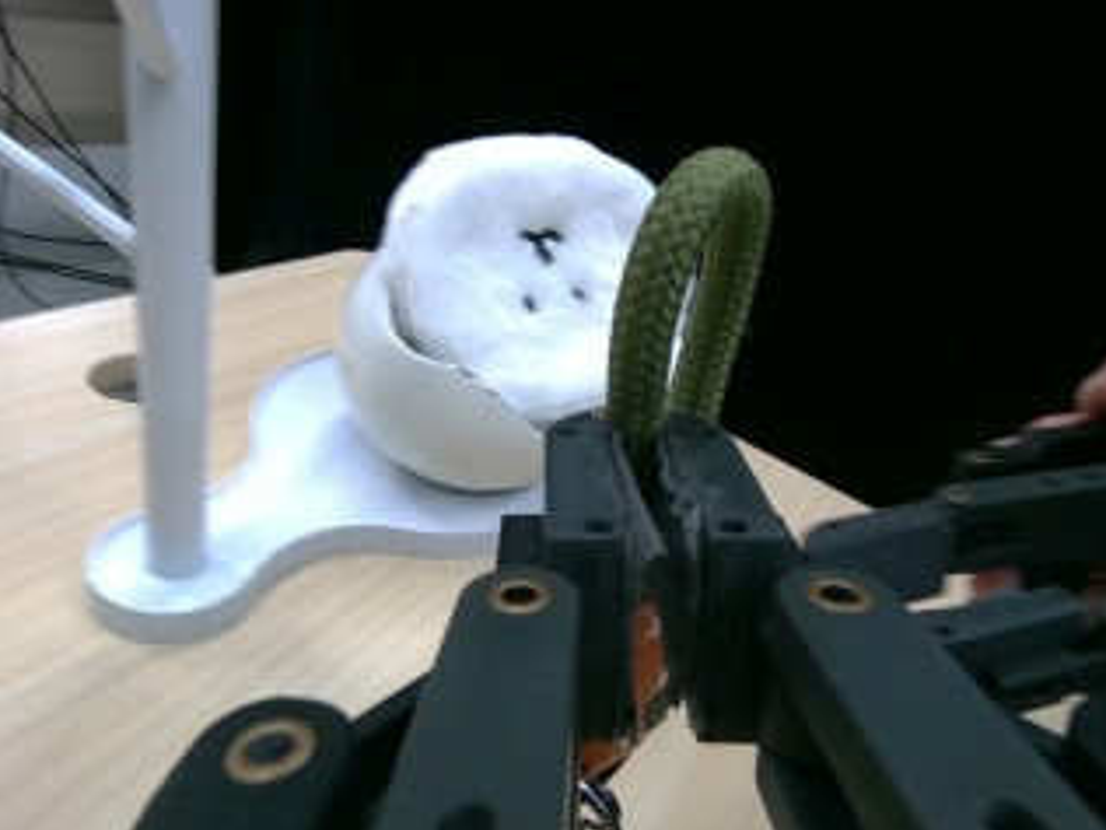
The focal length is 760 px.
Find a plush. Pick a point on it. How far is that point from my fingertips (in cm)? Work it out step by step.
Where the fingertips would meet: at (635, 471), depth ≈ 11.4 cm
Plush: at (516, 208), depth ≈ 32.7 cm
Ahead = object depth - fingertip depth = 32.7 - 11.4 = 21.3 cm
Right of the fingertips ≈ -3.3 cm
Down from the fingertips ≈ -9.9 cm
Total distance = √(ahead² + right² + down²) = √(21.3² + (-3.3)² + (-9.9)²) = 23.7 cm
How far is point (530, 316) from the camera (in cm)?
33.0
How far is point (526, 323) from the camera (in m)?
0.328
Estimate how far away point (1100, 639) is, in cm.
13.9
